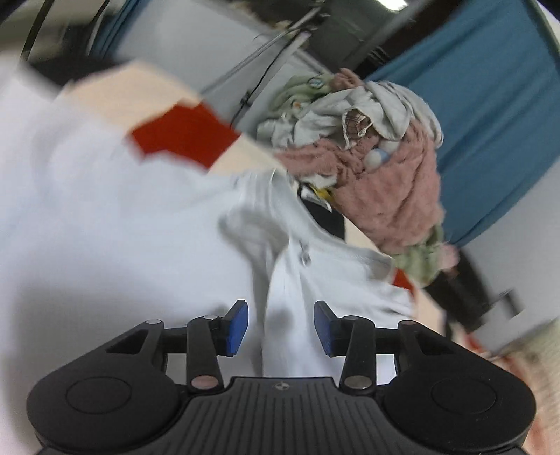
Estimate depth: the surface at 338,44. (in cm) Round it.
Roughly 111cm
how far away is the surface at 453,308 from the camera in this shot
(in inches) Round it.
Roughly 41in
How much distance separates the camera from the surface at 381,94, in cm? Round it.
Roughly 84cm
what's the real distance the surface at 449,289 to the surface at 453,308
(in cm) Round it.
Roughly 14cm
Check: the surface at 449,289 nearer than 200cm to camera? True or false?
True
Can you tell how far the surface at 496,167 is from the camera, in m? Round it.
Roughly 1.27m
